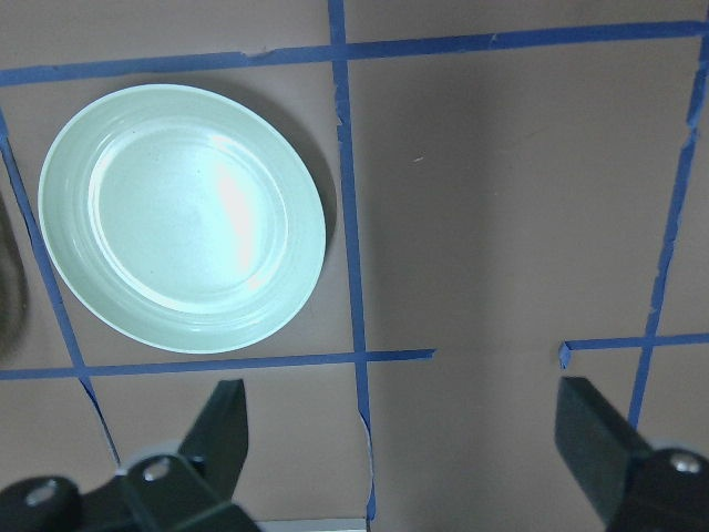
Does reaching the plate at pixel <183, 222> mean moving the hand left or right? Left
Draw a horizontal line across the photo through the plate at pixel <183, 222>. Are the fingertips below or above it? Below
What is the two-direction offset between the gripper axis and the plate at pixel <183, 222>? Left: 14.7 centimeters / up: 2.3 centimeters
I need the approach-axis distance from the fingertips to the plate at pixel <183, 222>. 22.4 centimeters
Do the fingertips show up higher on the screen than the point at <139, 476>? Yes
